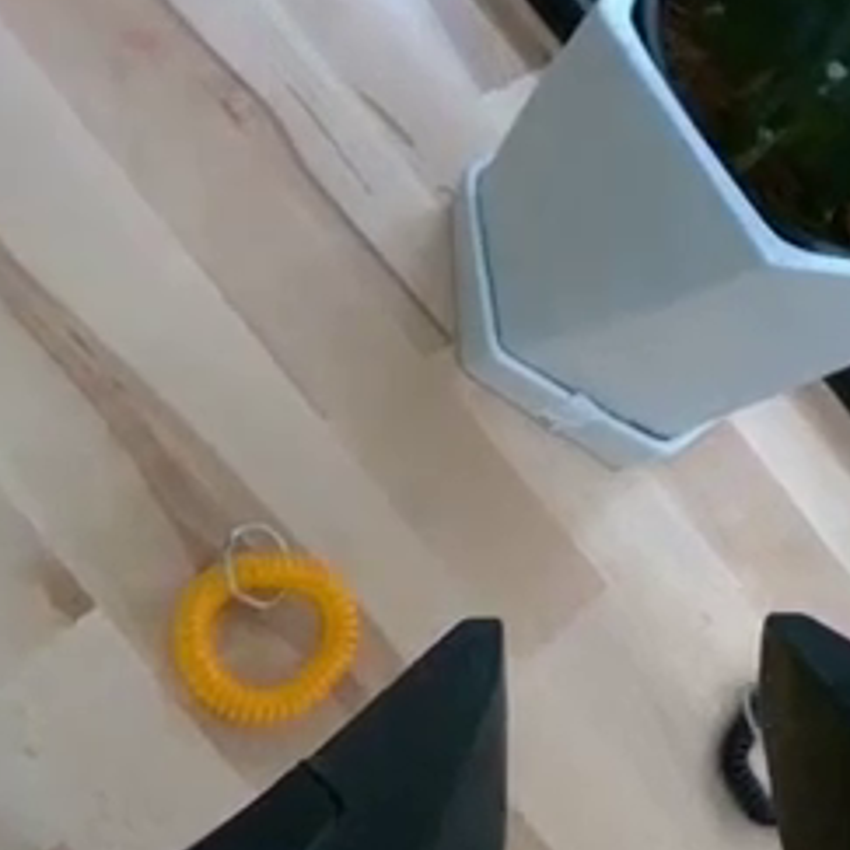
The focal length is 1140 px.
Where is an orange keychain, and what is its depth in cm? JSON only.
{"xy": [260, 575], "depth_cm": 32.8}
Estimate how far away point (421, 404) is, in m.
0.376
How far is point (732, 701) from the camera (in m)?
0.394
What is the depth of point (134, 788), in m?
0.302
